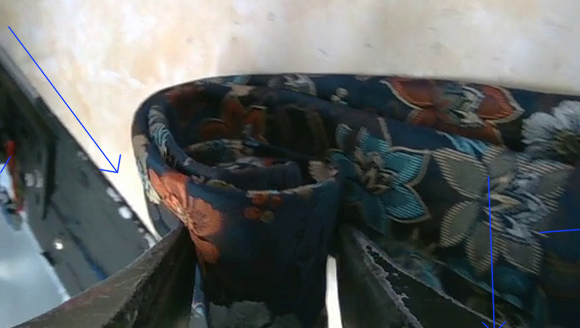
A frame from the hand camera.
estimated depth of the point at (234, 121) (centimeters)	16
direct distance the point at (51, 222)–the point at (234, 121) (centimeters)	26
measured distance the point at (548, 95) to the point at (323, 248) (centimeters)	6
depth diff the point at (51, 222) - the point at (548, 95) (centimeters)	25
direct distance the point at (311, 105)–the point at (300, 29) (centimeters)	3
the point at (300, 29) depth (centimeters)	17
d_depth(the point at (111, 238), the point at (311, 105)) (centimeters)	16
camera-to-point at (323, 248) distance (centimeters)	13
